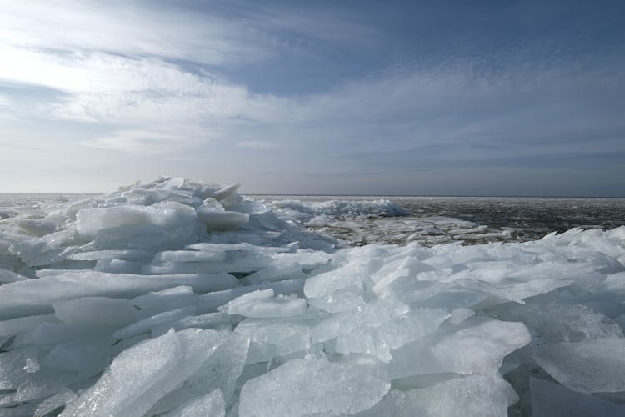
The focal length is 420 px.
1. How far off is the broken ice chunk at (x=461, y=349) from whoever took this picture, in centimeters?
138.6 centimeters.
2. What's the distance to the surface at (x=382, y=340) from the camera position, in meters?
1.426 meters.
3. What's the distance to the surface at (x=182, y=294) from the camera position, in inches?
72.8 inches.
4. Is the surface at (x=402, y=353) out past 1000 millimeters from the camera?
Yes.
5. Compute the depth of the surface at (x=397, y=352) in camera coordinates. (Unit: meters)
1.417 meters.
